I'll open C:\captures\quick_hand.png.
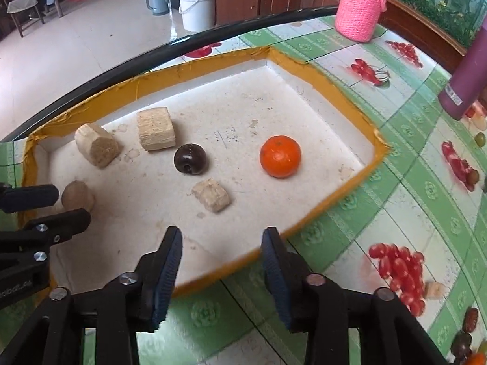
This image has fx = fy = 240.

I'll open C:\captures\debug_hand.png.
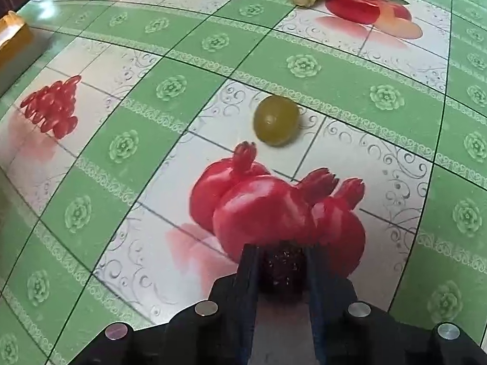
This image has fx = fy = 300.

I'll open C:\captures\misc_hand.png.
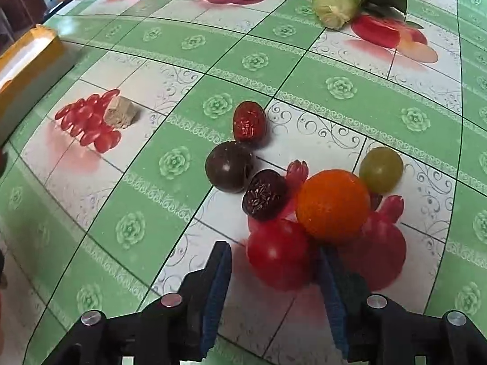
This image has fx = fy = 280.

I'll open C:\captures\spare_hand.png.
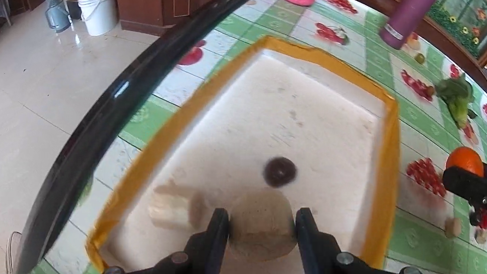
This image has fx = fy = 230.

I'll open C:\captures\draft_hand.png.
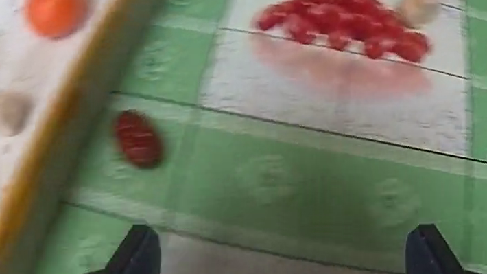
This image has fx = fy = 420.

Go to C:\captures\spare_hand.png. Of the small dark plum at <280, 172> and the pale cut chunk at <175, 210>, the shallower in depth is the pale cut chunk.
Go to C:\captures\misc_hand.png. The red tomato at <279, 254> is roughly 27 mm across.
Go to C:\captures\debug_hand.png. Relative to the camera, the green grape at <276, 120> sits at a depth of 142 mm.
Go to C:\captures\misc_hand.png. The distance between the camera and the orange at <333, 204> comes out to 115 mm.
